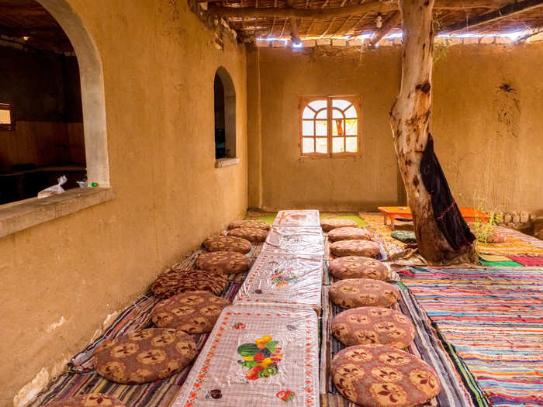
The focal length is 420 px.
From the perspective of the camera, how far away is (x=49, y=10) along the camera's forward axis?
105 inches

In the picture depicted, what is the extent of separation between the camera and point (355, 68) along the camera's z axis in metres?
7.86

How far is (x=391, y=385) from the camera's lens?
220 cm

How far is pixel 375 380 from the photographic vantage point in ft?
7.37

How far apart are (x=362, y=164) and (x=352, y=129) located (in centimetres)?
70

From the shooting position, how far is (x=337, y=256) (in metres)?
4.91

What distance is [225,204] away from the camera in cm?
646

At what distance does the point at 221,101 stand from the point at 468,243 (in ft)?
22.6

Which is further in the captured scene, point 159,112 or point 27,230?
point 159,112

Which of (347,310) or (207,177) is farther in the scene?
(207,177)

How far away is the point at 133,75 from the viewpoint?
11.6 ft

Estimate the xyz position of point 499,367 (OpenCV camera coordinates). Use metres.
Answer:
(1.41, 1.01, 2.59)

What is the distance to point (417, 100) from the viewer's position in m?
4.49

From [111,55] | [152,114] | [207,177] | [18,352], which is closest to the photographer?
[18,352]

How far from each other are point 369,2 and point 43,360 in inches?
210

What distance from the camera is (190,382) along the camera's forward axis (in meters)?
2.26

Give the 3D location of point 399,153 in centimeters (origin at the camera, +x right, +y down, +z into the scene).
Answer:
(144, -57, 475)

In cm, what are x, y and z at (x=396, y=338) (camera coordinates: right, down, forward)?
(83, 90, 278)

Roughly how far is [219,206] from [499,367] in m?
4.30

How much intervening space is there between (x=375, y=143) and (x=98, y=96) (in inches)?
234

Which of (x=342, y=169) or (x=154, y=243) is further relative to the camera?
(x=342, y=169)

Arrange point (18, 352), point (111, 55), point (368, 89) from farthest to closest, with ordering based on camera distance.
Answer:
1. point (368, 89)
2. point (111, 55)
3. point (18, 352)

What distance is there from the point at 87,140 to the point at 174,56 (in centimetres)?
171
